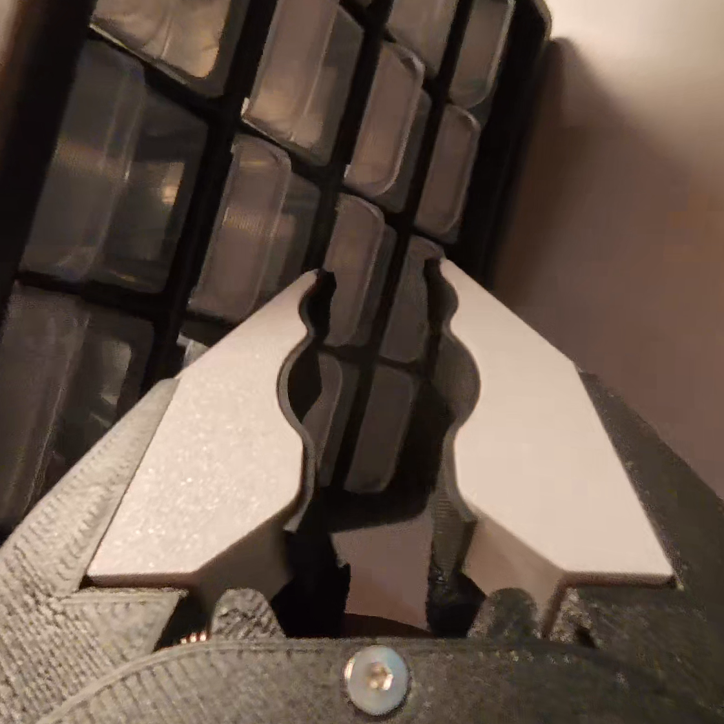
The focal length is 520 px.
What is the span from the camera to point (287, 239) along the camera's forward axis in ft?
0.579

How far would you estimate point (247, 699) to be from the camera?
0.052 metres

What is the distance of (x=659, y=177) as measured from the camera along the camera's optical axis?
218 mm

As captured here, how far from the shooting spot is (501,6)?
0.722 ft

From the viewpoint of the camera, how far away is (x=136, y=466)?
0.080m

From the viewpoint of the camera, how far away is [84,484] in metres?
0.077

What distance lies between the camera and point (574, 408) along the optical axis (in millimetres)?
88

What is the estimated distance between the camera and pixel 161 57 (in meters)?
0.131

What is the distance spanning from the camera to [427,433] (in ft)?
0.843

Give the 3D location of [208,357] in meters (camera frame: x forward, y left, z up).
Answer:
(0.101, 0.029, 0.001)

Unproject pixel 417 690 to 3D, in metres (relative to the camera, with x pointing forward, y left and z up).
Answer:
(0.052, -0.005, -0.031)
